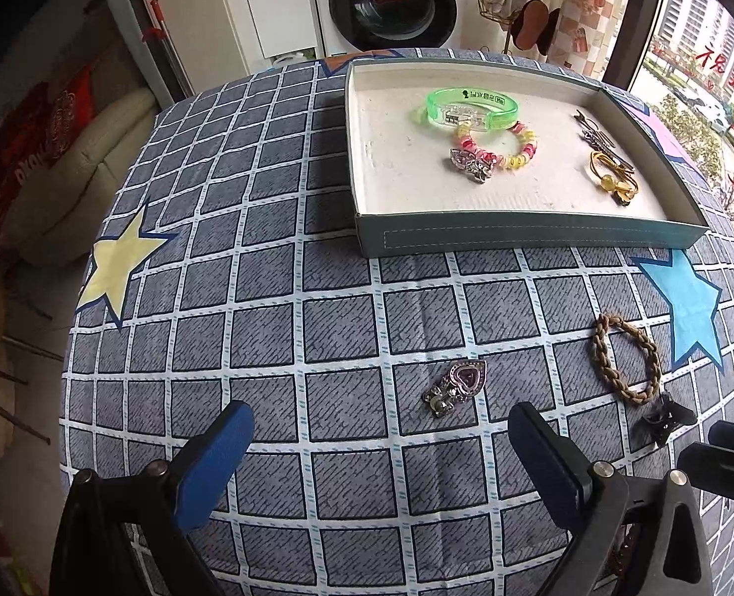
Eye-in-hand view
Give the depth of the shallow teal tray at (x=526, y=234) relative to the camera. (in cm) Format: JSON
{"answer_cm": 15.0}
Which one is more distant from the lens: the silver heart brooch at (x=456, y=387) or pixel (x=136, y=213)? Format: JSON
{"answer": "pixel (x=136, y=213)"}
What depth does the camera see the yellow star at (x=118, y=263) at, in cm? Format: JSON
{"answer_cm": 19.5}
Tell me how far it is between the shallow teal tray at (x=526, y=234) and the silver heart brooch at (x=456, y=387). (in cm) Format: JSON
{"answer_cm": 9.2}
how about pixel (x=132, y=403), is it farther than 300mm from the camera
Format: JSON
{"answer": false}
